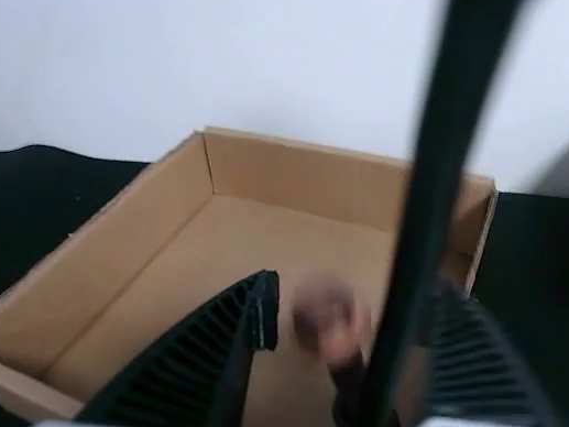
What is the true 3D distance from pixel (476, 179) to pixel (253, 12)? Measure in metres. Round it. Answer: 0.14 metres
How far does pixel (480, 403) lie from the point of view of this shot? Measure in metres. Round it. Answer: 0.08 metres
What's the distance to pixel (476, 179) from the camera position? Measure in metres. Round it. Answer: 0.23 metres
